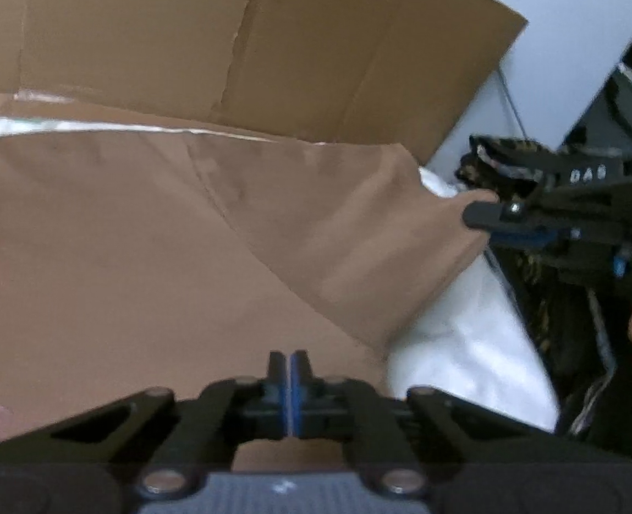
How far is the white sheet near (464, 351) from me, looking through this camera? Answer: around 254 millimeters
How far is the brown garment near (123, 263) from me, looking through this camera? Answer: around 195 millimeters
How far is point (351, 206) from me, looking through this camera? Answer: around 297 millimeters
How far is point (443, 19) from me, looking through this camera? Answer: around 283 millimeters
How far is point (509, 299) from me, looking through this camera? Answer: around 309 millimeters
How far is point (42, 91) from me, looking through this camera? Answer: around 289 millimeters
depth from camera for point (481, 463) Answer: around 60 millimeters
